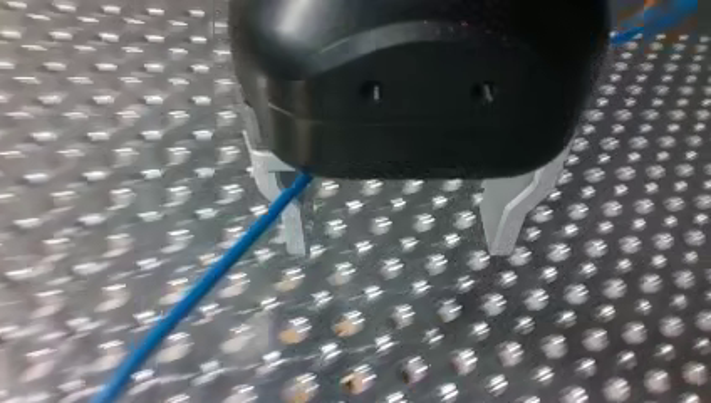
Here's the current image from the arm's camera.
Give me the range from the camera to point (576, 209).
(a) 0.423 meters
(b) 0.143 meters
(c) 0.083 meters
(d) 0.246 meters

(d)

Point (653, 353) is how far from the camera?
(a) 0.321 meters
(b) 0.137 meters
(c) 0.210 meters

(c)

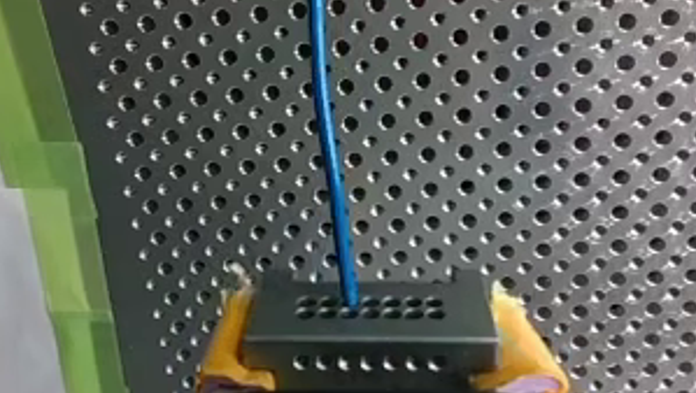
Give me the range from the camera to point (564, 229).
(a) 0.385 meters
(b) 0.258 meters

(a)

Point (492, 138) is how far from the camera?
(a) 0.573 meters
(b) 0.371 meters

(b)

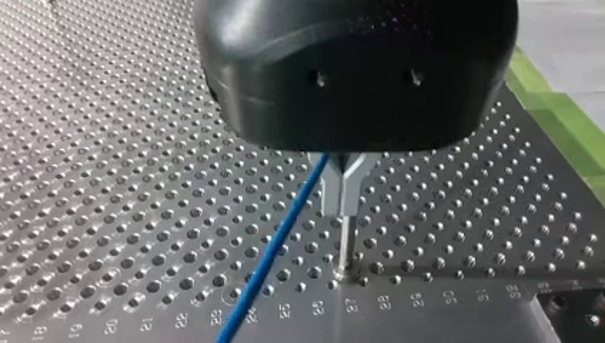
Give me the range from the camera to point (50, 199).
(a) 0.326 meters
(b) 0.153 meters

(a)

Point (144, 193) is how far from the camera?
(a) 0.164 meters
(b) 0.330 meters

(b)

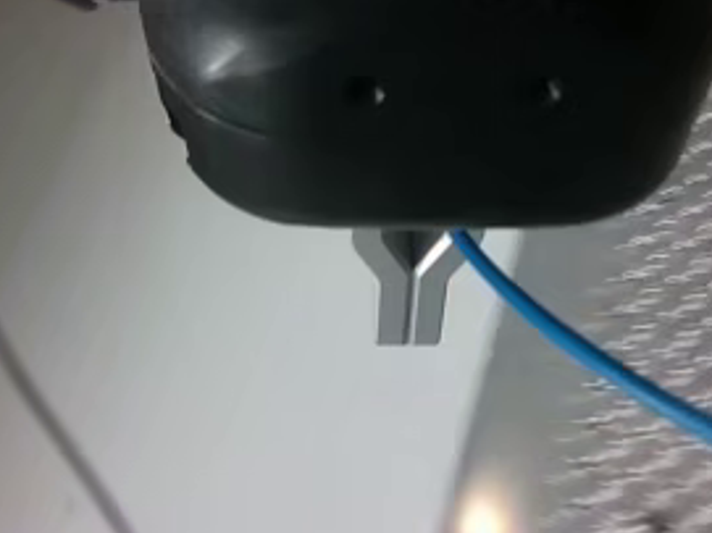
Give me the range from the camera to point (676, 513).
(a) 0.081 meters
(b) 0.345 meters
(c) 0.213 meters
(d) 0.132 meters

(b)

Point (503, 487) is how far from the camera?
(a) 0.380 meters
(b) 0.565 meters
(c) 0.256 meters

(a)

